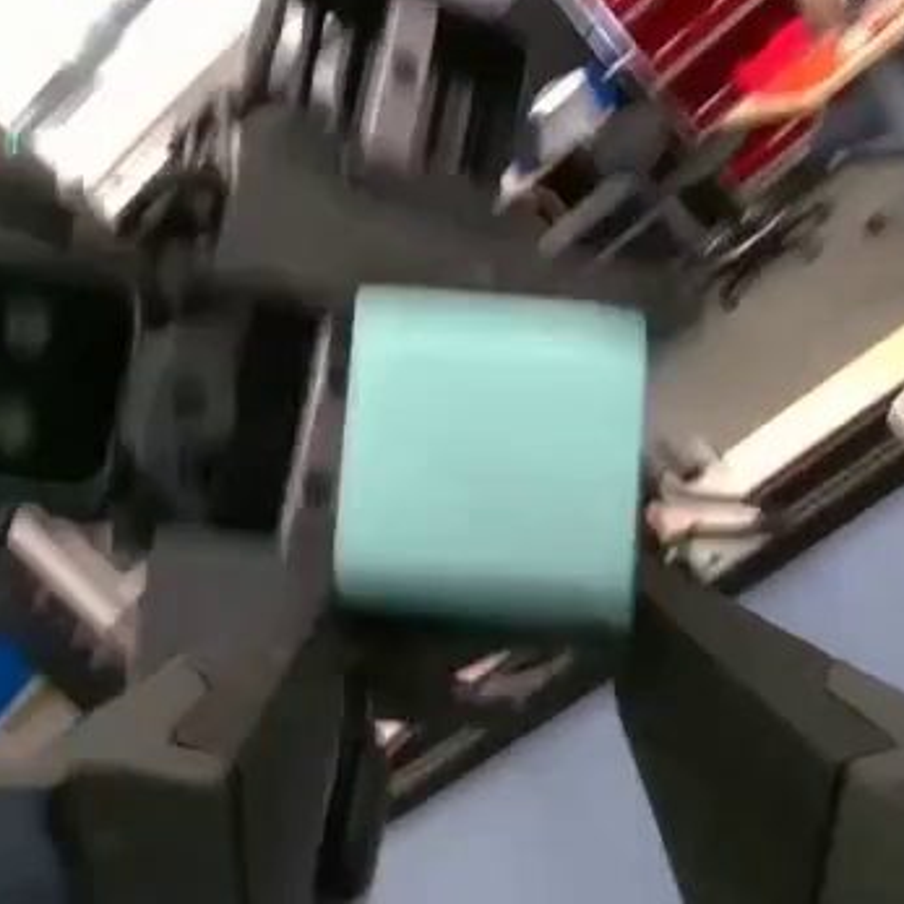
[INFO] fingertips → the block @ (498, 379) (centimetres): 3
